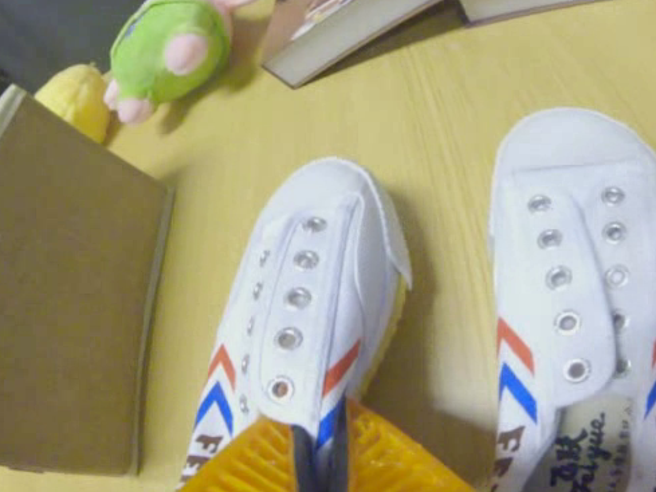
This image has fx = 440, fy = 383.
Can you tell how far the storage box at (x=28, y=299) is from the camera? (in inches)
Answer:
8.8 in
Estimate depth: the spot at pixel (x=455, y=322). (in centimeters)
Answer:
21.4 cm
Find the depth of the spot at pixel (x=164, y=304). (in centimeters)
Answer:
32.5 cm
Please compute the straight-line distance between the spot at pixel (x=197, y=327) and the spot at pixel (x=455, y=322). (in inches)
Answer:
7.0 in
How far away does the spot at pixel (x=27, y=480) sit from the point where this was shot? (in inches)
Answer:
12.5 in
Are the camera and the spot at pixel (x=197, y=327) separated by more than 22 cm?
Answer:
yes
